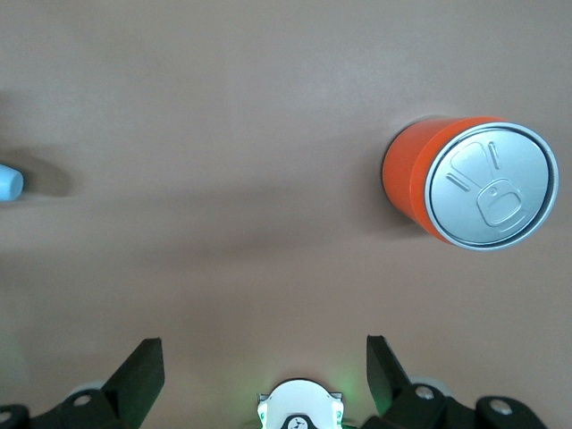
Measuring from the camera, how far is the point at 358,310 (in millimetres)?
694

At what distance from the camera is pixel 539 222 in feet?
1.41

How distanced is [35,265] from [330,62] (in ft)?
2.29

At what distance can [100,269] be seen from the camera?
2.273 ft

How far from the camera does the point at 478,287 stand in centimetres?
67.0

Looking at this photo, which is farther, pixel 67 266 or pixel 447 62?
pixel 67 266

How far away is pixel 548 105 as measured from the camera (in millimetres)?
583

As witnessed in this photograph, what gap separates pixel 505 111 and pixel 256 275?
1.762 feet

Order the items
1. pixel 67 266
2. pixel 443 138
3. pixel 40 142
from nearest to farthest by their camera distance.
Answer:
pixel 443 138
pixel 40 142
pixel 67 266

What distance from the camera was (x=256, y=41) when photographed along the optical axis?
576mm

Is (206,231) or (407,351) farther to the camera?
(407,351)

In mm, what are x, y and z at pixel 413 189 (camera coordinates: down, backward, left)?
(-35, -463, -168)

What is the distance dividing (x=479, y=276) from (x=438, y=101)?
1.121 feet

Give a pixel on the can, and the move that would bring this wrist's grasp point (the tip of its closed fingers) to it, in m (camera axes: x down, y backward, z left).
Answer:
(469, 183), offset (-0.099, -0.259, -0.234)

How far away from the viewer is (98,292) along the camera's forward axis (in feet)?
2.32

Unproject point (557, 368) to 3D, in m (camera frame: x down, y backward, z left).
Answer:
(0.315, -0.706, -0.554)

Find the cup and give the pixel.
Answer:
(10, 183)

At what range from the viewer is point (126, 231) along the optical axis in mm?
670

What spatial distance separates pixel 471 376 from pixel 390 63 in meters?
0.65
